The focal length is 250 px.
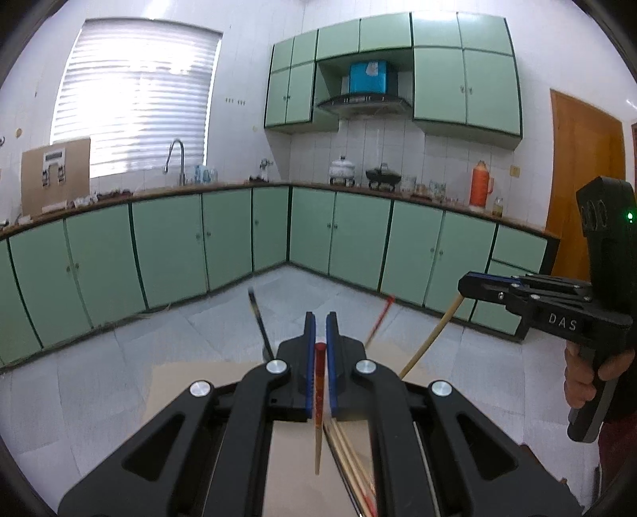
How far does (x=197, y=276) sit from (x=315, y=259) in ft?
3.332

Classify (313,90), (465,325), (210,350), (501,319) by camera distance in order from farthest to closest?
(313,90)
(465,325)
(501,319)
(210,350)

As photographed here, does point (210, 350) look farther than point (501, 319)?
No

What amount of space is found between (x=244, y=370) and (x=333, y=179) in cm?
189.7

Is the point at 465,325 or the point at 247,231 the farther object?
the point at 247,231

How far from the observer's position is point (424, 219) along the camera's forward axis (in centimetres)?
149.0

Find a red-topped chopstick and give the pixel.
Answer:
(319,398)

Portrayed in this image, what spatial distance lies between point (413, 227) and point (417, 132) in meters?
0.983

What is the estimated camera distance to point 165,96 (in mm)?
1339

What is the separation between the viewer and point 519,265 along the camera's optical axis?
3.807ft

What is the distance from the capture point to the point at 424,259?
156.2 centimetres

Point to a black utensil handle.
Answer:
(258, 314)

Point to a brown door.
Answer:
(581, 179)

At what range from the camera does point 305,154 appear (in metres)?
2.599

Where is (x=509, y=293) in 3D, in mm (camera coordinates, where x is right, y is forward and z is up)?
(125, 126, -21)

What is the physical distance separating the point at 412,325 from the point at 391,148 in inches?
60.82

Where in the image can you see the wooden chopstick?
(432,338)

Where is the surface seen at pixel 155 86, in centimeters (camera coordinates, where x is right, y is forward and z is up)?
(-131.1, 123.3, 139.7)

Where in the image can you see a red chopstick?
(380, 318)

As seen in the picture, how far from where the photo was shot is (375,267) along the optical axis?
1810 millimetres

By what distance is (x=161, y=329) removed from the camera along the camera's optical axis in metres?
1.219

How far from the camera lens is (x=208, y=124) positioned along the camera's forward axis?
1774mm
